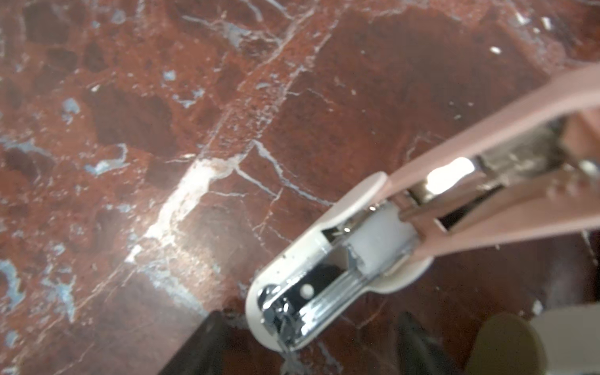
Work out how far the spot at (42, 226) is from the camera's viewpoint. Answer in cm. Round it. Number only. 10
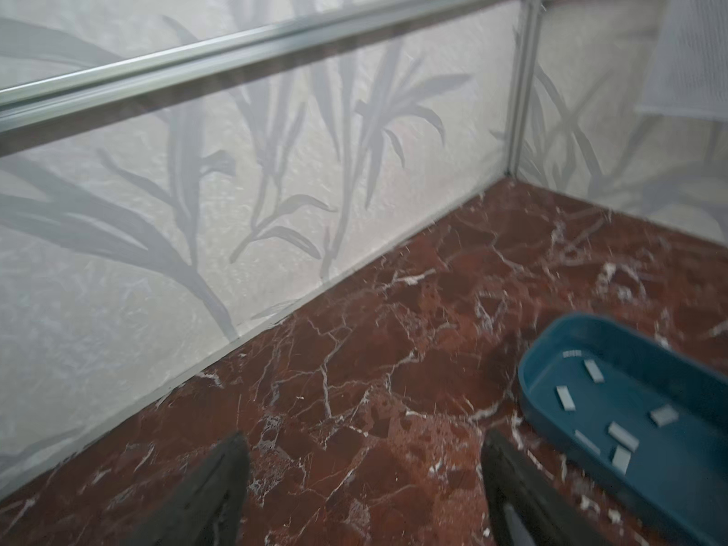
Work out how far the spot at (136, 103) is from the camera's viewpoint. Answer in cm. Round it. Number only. 36
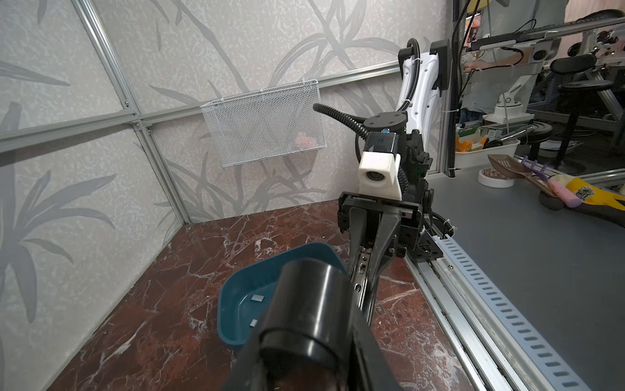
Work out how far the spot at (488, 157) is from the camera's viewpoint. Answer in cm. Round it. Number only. 70
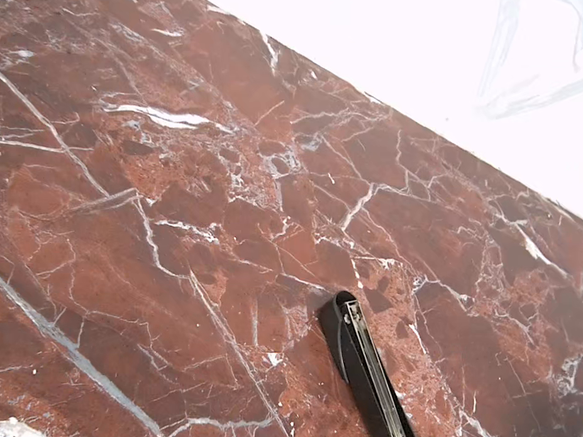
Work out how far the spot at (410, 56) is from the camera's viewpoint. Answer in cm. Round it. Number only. 59
